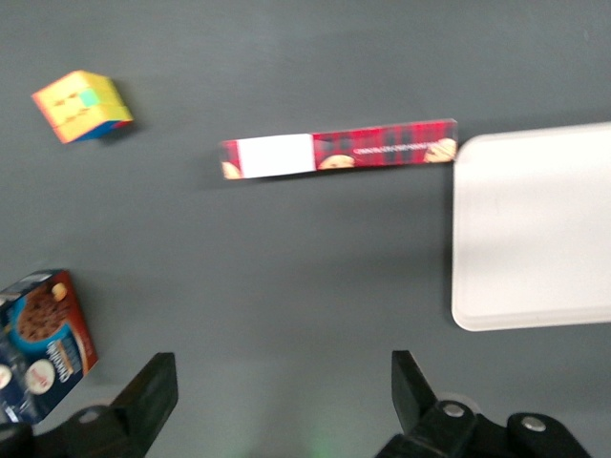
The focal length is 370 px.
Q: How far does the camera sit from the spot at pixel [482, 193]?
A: Around 18.0 inches
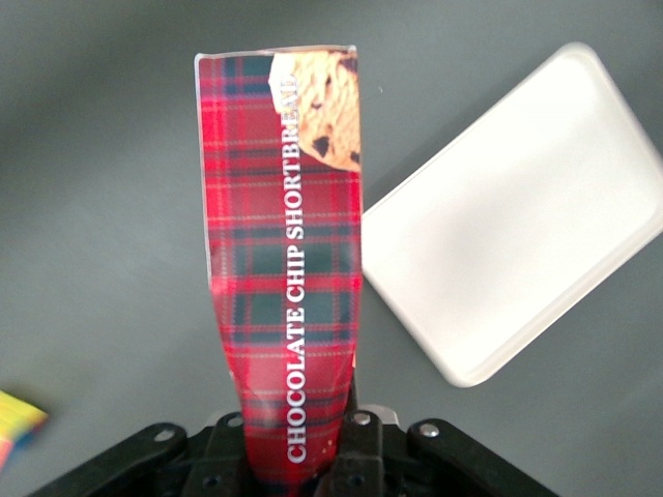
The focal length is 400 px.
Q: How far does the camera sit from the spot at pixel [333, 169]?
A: Around 3.8 inches
